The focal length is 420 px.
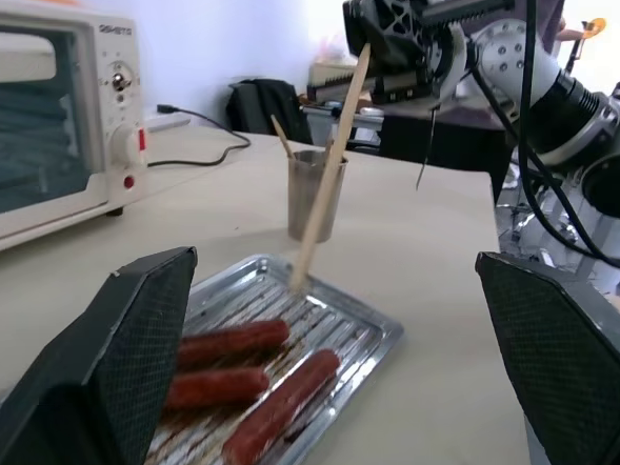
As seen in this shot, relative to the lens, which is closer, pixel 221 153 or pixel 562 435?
pixel 562 435

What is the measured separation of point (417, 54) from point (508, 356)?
8.21 inches

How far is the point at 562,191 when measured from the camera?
34.7 cm

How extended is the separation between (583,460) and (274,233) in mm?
390

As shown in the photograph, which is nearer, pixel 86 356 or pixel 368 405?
pixel 86 356

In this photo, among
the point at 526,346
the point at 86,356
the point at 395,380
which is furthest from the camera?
the point at 395,380

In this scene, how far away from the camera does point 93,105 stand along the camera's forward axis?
0.375 metres

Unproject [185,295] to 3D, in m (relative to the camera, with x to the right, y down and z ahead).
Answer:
(-0.028, 0.014, 0.094)

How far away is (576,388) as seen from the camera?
0.216 feet

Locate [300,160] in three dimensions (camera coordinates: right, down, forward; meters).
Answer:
(-0.010, -0.077, 0.447)

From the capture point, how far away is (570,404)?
0.067m

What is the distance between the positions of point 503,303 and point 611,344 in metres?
0.029

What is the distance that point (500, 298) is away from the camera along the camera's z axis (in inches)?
3.59

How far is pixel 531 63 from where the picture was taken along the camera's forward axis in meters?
0.273

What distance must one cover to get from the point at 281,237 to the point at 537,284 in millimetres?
363

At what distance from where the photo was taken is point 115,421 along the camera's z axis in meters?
0.062

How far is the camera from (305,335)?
0.288m
